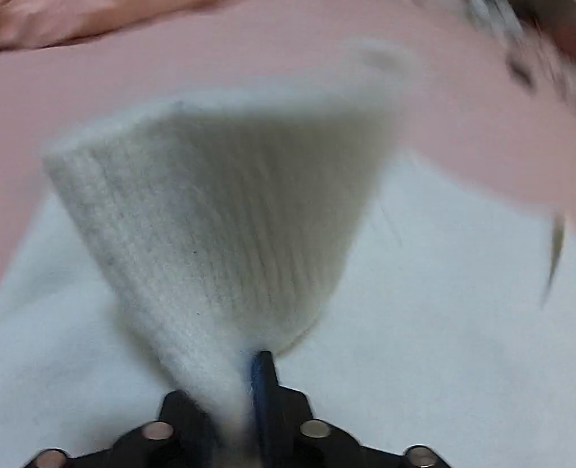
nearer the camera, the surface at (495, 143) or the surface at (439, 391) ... The surface at (439, 391).
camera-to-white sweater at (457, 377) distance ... 128mm.
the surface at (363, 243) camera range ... 163mm.
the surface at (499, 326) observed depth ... 150mm.
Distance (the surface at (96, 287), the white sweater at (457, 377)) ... 154mm.
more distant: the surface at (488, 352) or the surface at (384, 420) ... The surface at (488, 352).
